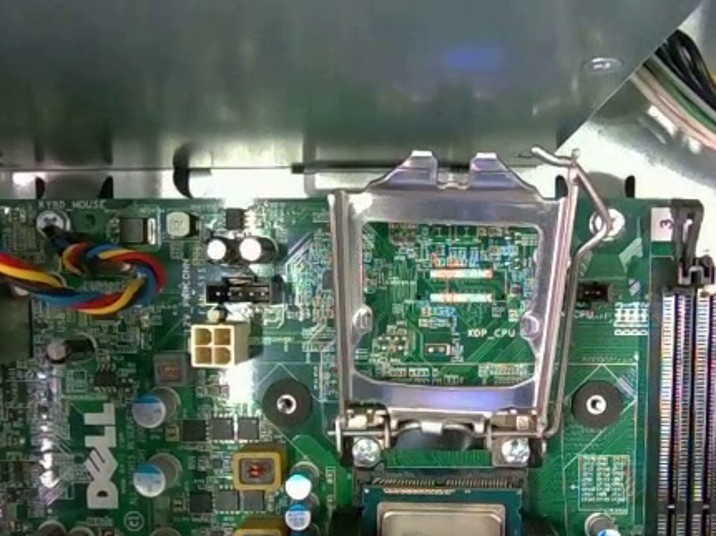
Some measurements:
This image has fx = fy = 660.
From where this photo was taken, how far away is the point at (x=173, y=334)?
6.4 in
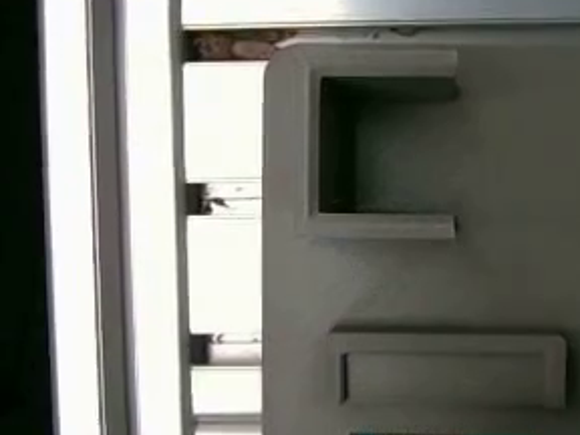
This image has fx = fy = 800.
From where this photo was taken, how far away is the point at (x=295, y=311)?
8.1 in
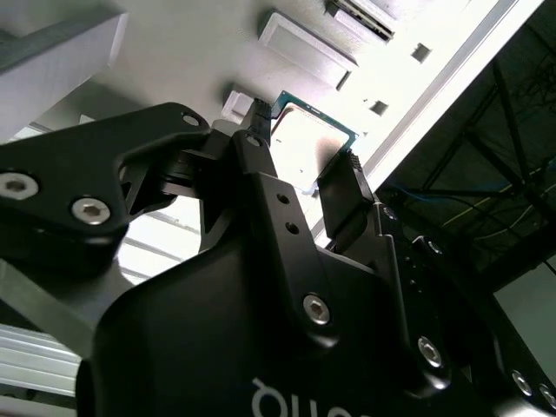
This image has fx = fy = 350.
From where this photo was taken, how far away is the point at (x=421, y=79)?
8.6 in
